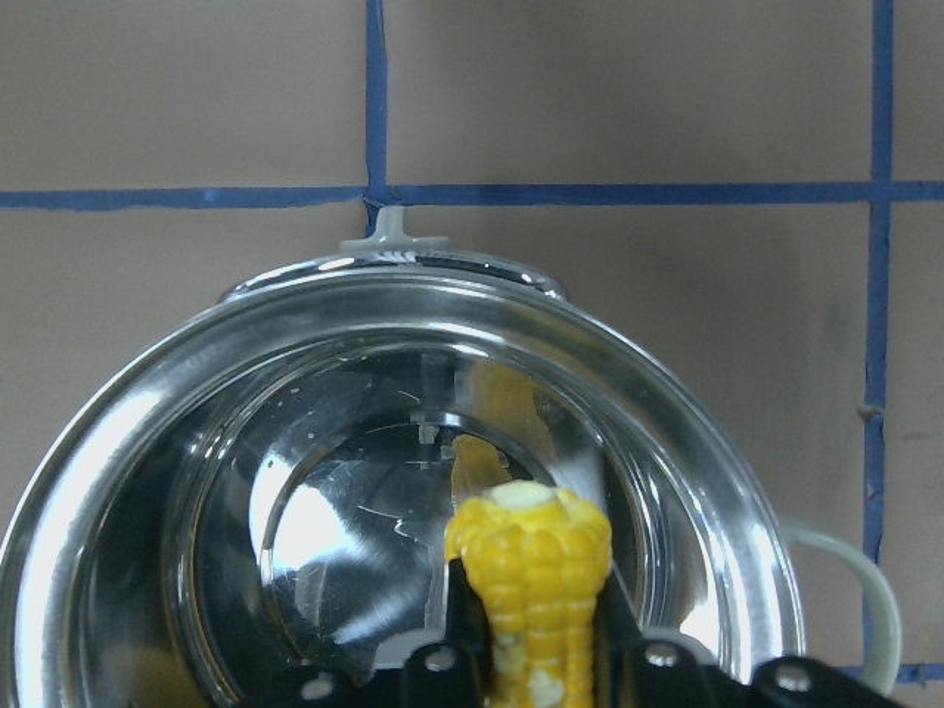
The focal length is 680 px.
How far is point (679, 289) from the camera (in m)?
0.327
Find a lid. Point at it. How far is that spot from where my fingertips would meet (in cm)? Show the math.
Where the fingertips would meet: pixel (529, 602), depth ≈ 16.0 cm
Lid: pixel (230, 522), depth ≈ 27.2 cm
Forward = object depth − fingertip depth = 27.2 − 16.0 = 11.2 cm
Right of the fingertips ≈ -11.0 cm
Down from the fingertips ≈ 0.9 cm
Straight-line distance = √(forward² + right² + down²) = √(11.2² + (-11.0)² + 0.9²) = 15.7 cm
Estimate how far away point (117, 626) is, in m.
0.226
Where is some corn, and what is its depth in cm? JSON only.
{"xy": [528, 542], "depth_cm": 13.2}
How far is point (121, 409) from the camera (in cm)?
19.7
